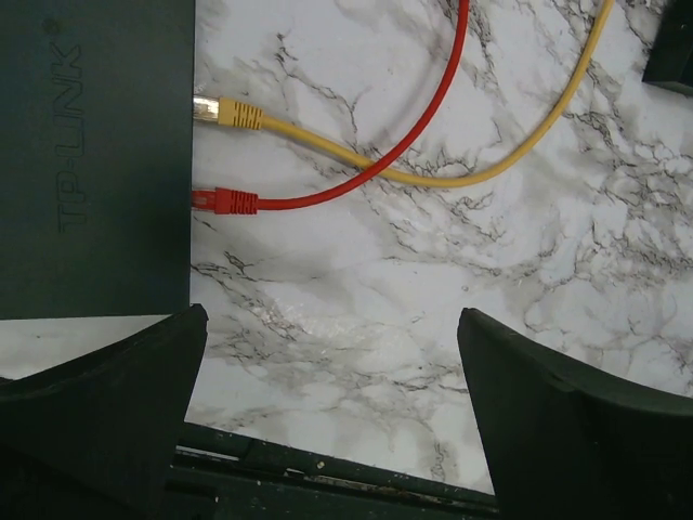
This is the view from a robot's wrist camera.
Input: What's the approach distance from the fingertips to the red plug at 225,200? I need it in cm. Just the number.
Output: 8.2
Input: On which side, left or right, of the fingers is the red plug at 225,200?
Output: left
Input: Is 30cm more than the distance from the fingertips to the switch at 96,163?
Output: Yes
